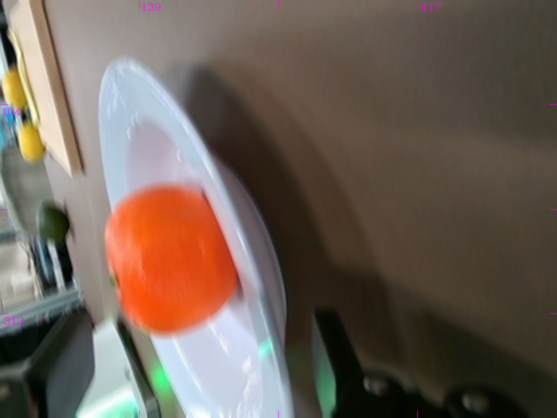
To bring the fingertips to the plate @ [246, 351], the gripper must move 1.7cm right, 5.9cm down and 9.2cm forward.
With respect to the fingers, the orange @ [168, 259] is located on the left.
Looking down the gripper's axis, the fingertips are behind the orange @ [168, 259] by 7.1cm.
